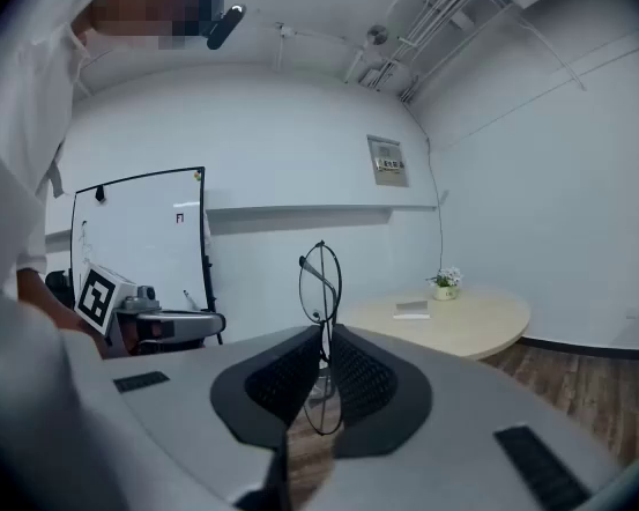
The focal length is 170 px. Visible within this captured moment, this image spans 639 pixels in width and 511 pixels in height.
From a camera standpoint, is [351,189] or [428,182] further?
[428,182]

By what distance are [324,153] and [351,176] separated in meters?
0.32

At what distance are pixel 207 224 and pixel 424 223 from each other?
2060 mm

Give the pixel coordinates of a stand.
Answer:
[135,226]

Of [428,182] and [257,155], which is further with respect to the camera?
[428,182]

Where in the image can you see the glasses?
(321,282)

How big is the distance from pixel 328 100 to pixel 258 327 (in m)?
2.26

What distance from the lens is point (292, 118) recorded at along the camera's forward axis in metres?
1.29

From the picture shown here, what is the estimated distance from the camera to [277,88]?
125.6cm

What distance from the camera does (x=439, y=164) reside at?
5.468 feet

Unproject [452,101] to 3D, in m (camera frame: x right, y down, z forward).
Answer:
(1.528, -1.760, 1.233)

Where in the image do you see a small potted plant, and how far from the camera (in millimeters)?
(445, 282), 859 millimeters

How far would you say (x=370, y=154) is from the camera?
1.51 m

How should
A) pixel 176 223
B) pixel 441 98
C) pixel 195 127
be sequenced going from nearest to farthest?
pixel 176 223 → pixel 195 127 → pixel 441 98

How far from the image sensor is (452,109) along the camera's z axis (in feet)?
4.21

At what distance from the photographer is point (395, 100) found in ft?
5.62

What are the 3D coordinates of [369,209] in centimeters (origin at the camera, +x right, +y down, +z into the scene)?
(49.7, -45.5, 165.9)

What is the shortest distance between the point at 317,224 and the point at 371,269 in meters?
0.68

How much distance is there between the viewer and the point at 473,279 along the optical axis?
5.023 feet

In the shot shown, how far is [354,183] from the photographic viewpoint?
4.720 feet
